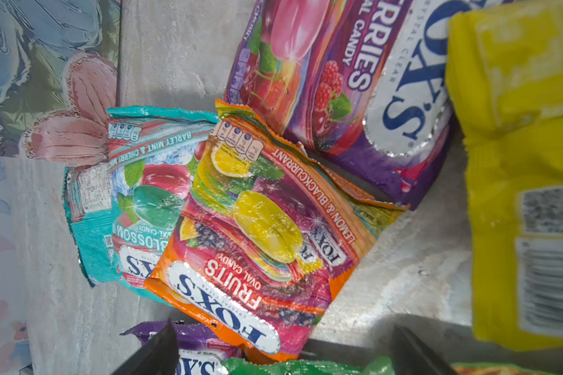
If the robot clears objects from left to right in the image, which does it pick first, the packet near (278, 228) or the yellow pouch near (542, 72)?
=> the packet
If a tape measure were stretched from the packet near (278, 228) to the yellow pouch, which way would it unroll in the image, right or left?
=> right
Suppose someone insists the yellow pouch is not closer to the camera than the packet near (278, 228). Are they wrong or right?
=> wrong
